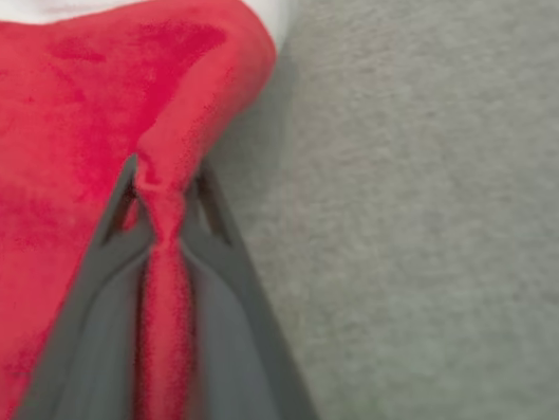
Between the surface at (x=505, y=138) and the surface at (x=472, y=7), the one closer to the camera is the surface at (x=505, y=138).
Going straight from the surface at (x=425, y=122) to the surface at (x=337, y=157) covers 0.9 in.
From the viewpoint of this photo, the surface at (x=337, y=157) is 5.2 in away.
